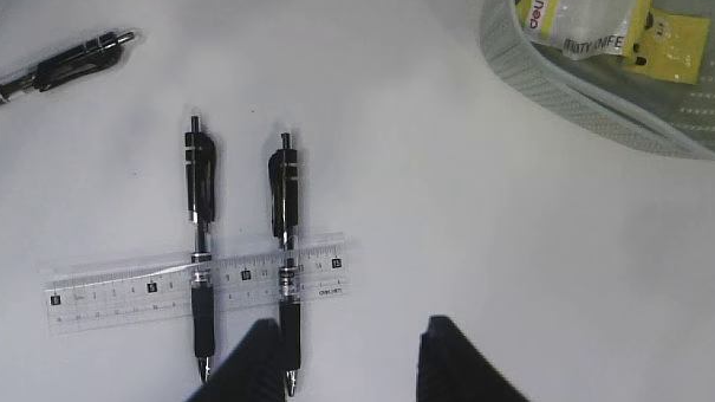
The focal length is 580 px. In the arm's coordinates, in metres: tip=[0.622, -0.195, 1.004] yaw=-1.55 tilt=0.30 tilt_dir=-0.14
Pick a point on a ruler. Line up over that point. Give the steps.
Ruler: at (83, 300)
Where the gripper would land: (323, 207)
Error right in the image ~ -0.130 m
Error up in the image ~ -0.048 m
Image right, in the arm's axes = (cos(yaw), sin(yaw)) = (cos(-1.55), sin(-1.55)) = (0.021, -1.000)
Image up, in the arm's axes = (-sin(yaw), cos(yaw)) = (1.000, 0.021)
Move = error right * image right + error up * image up = -0.130 * (0.021, -1.000) + (-0.048) * (1.000, 0.021) = (-0.051, 0.129) m
Target = tip + move = (0.622, -0.195) + (-0.051, 0.129) = (0.571, -0.066) m
Distance to move = sqrt((-0.051)**2 + 0.129**2) = 0.139 m
Lined up before moving (within 0.02 m)? 0.139 >= 0.02, so no
